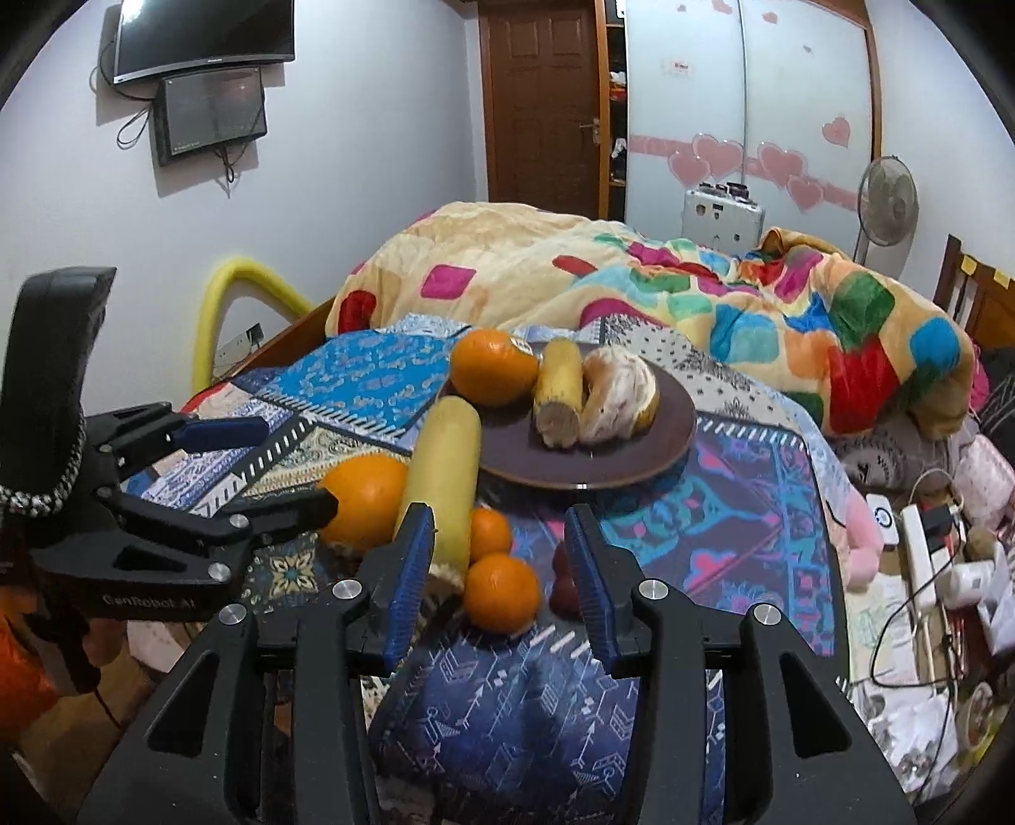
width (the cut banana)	34 millimetres
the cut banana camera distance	256 millimetres
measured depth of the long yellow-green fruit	184 millimetres
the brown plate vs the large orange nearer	the large orange
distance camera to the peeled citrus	251 millimetres
